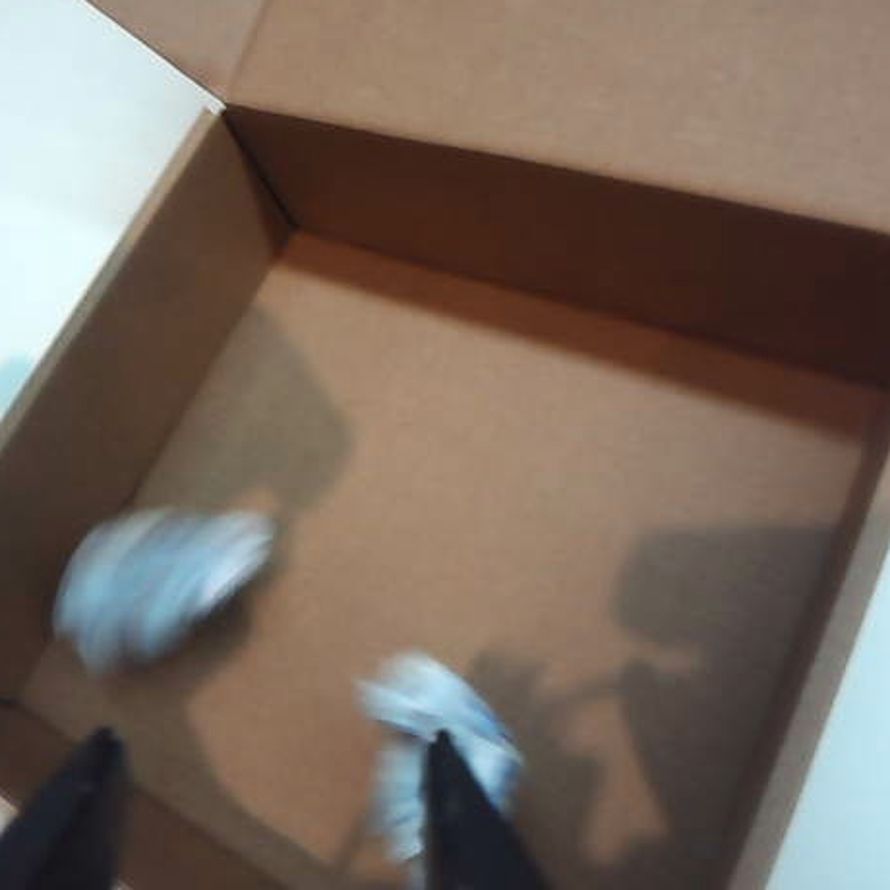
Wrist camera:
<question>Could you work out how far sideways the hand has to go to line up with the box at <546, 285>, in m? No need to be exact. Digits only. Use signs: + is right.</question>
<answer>0.06</answer>
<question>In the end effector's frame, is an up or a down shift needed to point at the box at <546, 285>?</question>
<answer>down</answer>
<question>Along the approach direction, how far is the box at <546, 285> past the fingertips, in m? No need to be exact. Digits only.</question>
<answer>0.19</answer>
